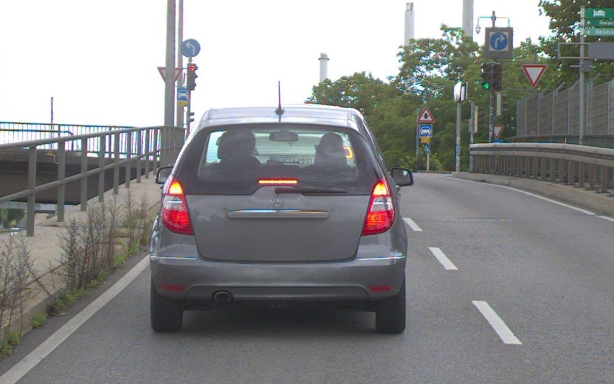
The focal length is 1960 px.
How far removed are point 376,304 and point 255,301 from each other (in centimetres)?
80

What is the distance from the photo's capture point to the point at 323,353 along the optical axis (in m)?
12.7

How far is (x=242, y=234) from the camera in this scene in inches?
514

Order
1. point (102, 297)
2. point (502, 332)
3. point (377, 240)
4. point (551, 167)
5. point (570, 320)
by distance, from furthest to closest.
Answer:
1. point (551, 167)
2. point (102, 297)
3. point (570, 320)
4. point (502, 332)
5. point (377, 240)

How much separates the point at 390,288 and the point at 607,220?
16.3 m

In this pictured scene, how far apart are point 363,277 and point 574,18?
3815 cm

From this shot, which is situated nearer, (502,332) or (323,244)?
(323,244)

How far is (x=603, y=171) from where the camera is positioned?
40.5 meters

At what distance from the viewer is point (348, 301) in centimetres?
1297

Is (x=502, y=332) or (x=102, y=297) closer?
(x=502, y=332)

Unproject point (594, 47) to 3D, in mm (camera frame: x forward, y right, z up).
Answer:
(48510, 7133, 3549)

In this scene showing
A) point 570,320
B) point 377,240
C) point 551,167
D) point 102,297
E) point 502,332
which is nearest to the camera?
point 377,240

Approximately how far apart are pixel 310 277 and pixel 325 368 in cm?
106

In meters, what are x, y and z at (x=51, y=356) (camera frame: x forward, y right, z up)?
(12.49, -1.61, -1.03)

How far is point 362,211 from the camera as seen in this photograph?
13.0m

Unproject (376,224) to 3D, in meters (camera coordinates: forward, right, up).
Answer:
(13.03, 0.46, -0.22)

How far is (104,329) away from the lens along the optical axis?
45.9 feet

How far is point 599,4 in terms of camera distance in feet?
158

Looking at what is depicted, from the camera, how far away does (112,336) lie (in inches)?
540

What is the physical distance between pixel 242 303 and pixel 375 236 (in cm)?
97

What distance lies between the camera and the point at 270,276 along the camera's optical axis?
13.0 metres

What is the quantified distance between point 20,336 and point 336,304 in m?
2.09
